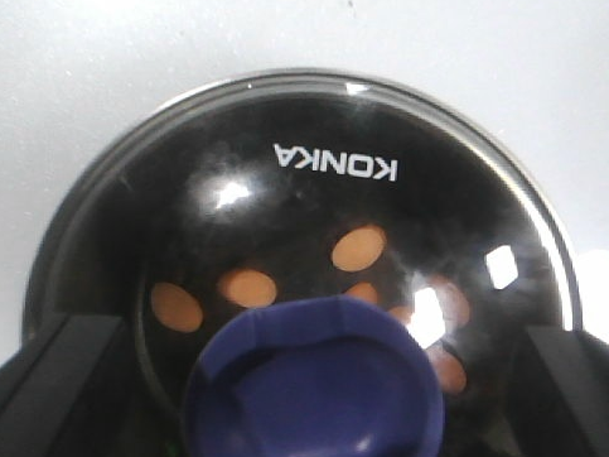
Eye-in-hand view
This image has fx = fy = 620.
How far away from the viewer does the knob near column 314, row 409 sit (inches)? 5.8 inches
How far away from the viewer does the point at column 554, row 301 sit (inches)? 7.9 inches
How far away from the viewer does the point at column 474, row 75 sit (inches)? 11.0 inches
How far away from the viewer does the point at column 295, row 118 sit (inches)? 8.5 inches
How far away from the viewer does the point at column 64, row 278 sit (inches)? 8.1 inches
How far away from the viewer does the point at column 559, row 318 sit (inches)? 7.9 inches
